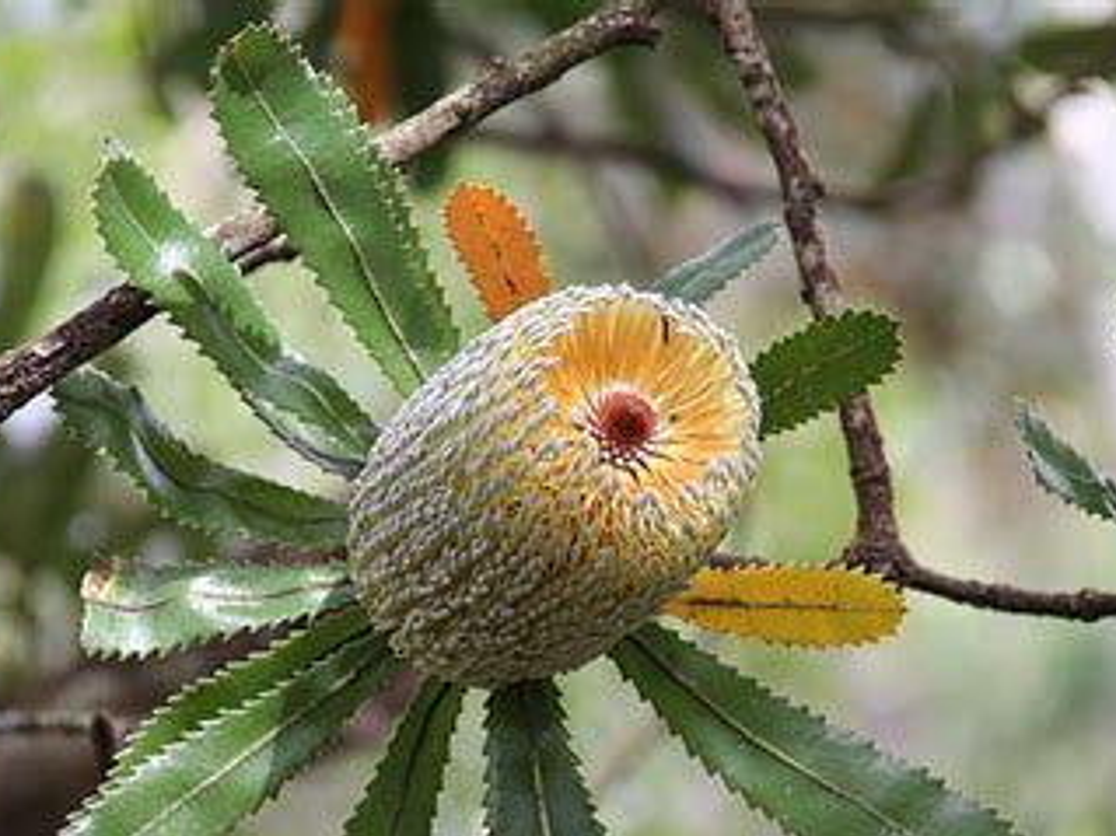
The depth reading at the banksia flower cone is 639 mm.
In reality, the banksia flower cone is 87 mm wide.
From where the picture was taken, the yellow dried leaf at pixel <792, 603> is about 689 mm away.
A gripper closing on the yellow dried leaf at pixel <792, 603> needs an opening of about 16 mm.
